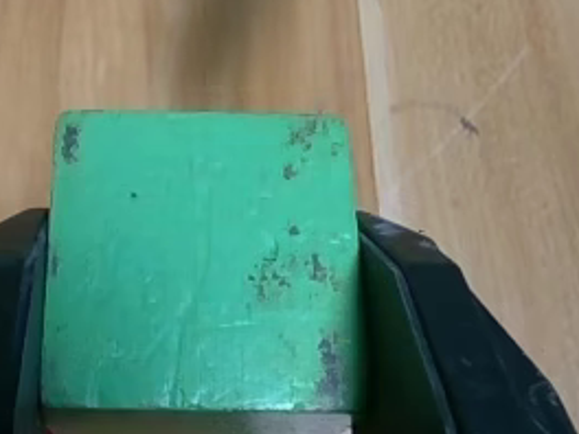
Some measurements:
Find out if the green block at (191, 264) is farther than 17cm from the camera No
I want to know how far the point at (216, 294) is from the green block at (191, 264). 0.5cm
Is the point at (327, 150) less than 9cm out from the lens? No
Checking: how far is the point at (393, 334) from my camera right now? 10.3cm
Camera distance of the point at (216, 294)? 10.8cm
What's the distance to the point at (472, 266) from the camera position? 21.5cm
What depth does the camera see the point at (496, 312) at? 21.1cm
